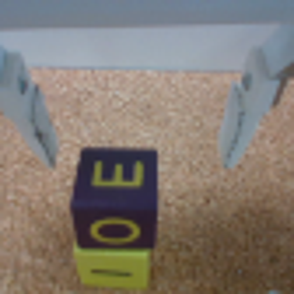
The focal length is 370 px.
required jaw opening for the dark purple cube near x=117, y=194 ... 0.03 meters
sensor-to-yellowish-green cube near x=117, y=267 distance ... 0.18 meters
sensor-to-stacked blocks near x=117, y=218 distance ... 0.15 meters
